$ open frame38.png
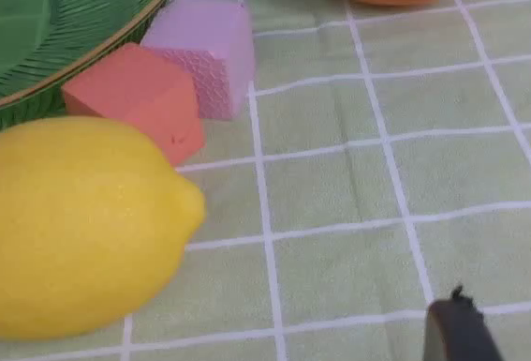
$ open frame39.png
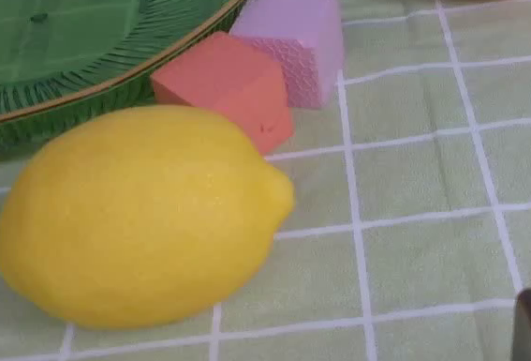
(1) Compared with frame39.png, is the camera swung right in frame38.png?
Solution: Yes.
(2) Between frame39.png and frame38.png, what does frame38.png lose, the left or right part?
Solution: Left.
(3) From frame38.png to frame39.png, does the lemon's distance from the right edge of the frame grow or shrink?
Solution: Shrink.
